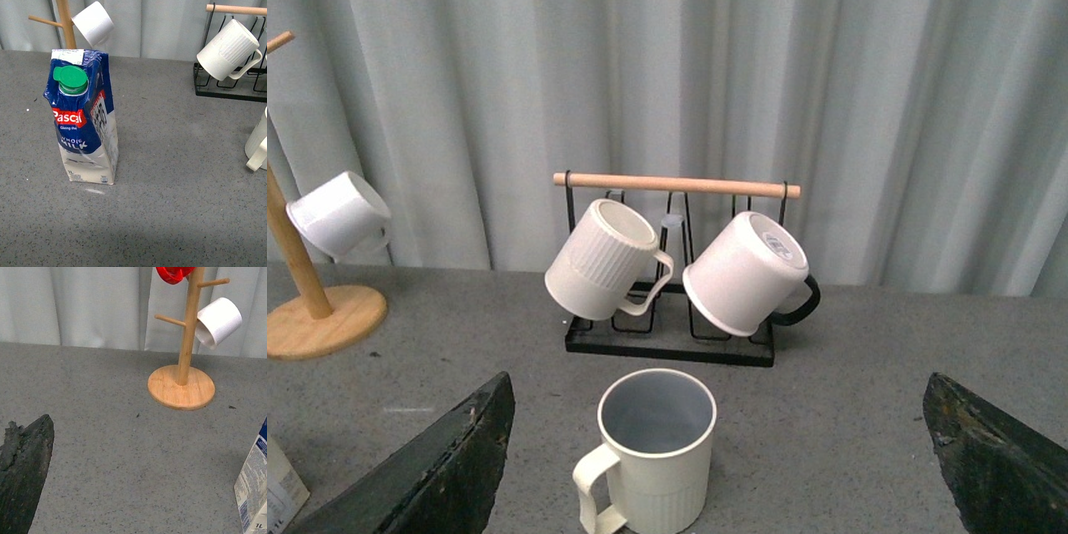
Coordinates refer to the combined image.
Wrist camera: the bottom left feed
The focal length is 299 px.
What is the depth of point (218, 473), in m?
0.424
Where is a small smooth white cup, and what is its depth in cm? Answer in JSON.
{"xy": [219, 322], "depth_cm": 49.5}
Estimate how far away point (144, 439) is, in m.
0.468
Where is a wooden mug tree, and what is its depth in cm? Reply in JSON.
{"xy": [185, 337], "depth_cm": 51.2}
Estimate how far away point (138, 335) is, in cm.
68.2
